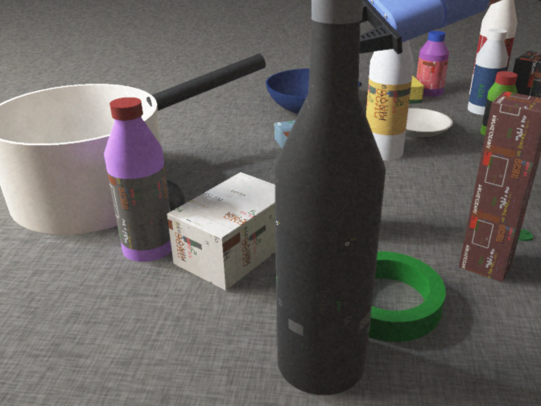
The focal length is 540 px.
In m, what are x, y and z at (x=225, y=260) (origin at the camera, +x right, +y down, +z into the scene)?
(-0.043, 0.056, 0.529)

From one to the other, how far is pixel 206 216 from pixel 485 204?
276 millimetres

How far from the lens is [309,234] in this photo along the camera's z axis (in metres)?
0.357

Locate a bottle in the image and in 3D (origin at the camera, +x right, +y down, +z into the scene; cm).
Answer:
[138, 183], at (-13.1, -2.0, 54.2)

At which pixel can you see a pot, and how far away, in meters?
[78,168], 0.598 meters

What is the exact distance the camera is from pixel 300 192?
344mm

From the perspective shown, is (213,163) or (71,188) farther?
(213,163)

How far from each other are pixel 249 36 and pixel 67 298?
1.056 m

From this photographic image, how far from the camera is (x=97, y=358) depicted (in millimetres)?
473

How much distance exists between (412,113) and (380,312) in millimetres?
526

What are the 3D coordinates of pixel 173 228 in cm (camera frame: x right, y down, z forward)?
(-9.9, 2.6, 55.7)

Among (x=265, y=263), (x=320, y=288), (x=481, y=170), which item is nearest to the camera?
(x=320, y=288)

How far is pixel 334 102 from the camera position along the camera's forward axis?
0.330 metres

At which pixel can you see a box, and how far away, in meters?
[225, 230], 0.523 meters

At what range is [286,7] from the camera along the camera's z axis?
5.804ft

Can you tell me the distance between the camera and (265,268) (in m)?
0.576

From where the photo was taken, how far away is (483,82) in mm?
918

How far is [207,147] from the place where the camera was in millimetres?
840

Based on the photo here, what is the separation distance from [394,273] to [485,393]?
0.154m

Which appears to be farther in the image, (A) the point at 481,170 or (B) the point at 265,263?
(B) the point at 265,263
